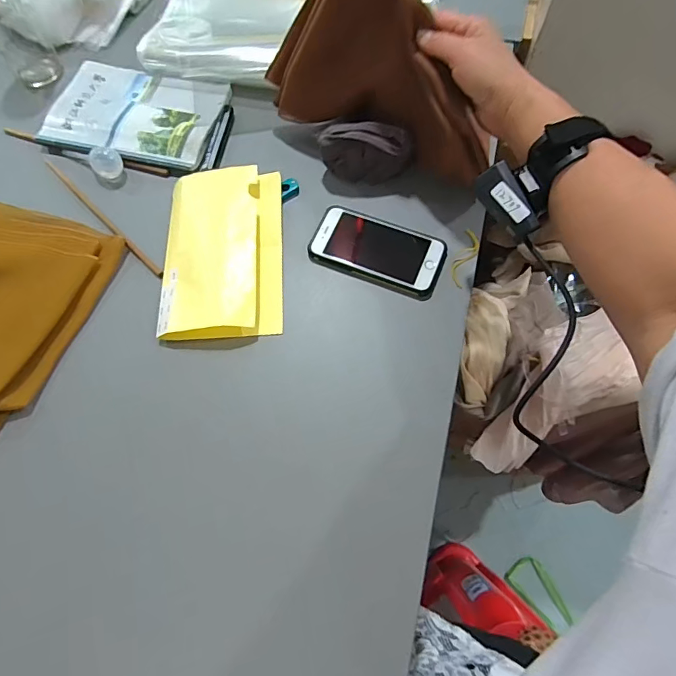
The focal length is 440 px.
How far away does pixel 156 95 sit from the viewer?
0.569 metres

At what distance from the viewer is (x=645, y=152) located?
2.108ft

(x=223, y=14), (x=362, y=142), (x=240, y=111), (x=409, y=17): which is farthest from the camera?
(x=223, y=14)

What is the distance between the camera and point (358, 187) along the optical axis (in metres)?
0.518

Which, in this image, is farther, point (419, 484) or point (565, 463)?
point (565, 463)

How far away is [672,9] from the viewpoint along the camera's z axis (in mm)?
503

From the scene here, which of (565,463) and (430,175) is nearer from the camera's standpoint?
(430,175)

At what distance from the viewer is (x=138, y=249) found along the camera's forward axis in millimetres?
497

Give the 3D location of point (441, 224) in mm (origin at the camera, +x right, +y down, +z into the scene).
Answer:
(116, -126, 496)

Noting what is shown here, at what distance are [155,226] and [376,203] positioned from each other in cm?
25.4

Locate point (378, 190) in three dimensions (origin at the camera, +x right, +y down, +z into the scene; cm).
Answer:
(4.7, -17.1, 51.6)

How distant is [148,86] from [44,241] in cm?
24.2

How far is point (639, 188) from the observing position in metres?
0.297

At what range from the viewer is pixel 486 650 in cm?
44.4

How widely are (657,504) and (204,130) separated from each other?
564mm

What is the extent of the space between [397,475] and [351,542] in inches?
2.85

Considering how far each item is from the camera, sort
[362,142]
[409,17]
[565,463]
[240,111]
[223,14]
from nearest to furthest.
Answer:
[409,17]
[362,142]
[240,111]
[223,14]
[565,463]

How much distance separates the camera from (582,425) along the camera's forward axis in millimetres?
738

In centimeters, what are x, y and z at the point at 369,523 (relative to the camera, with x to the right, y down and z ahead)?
(2.8, 16.8, 40.3)

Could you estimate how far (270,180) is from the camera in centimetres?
51.0

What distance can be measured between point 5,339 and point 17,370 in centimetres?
3.6

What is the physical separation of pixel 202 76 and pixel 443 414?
1.704ft

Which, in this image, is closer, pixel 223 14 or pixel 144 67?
pixel 144 67
